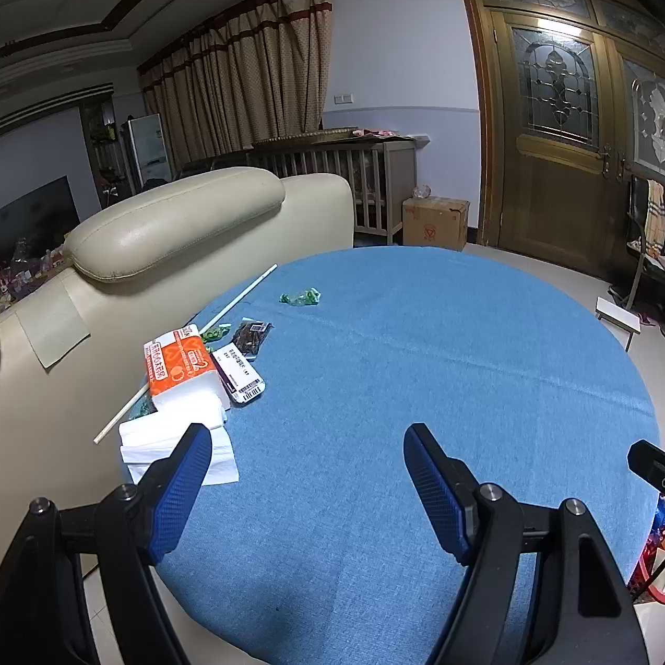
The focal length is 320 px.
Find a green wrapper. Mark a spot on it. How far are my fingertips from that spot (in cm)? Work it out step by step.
Where the fingertips would meet: at (303, 428), depth ≈ 13.1 cm
Green wrapper: at (301, 297), depth ≈ 59.2 cm
Ahead = object depth - fingertip depth = 59.2 - 13.1 = 46.1 cm
Right of the fingertips ≈ -0.5 cm
Down from the fingertips ≈ -12.3 cm
Total distance = √(ahead² + right² + down²) = √(46.1² + (-0.5)² + (-12.3)²) = 47.7 cm
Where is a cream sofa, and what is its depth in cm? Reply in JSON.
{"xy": [45, 310], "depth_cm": 39.0}
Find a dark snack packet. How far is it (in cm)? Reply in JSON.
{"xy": [252, 335], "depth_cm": 50.7}
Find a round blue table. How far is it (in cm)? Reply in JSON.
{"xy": [437, 383], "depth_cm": 39.1}
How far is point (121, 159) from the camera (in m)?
3.140
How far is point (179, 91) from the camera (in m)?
2.702
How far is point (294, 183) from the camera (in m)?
0.804
